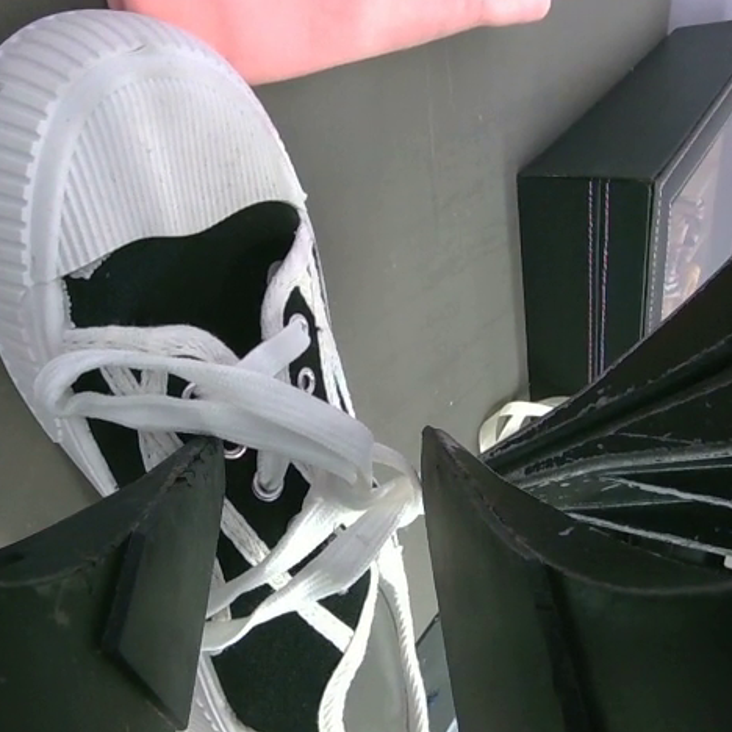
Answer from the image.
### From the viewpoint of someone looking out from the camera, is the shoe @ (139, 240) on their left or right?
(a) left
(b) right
(a)

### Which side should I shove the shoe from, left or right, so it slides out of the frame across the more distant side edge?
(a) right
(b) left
(b)

